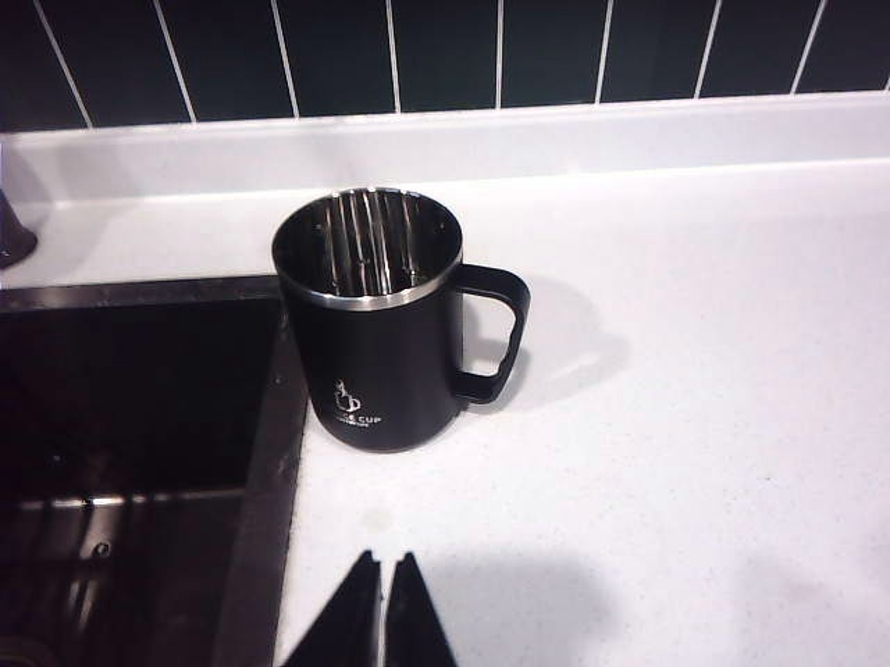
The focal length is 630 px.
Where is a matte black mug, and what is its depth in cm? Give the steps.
Location: (376, 278)
Edge pixels: (377, 189), (442, 427)
Size in pixels = sqrt((442 - 377)^2 + (427 - 189)^2) = 247 px
Actual size: about 12.5 cm
Depth = focal length * actual size / size in pixels = 630 * 12.5 / 247 = 31.9 cm
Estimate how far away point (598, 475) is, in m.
0.316
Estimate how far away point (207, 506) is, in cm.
53.1
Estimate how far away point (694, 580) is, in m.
0.277
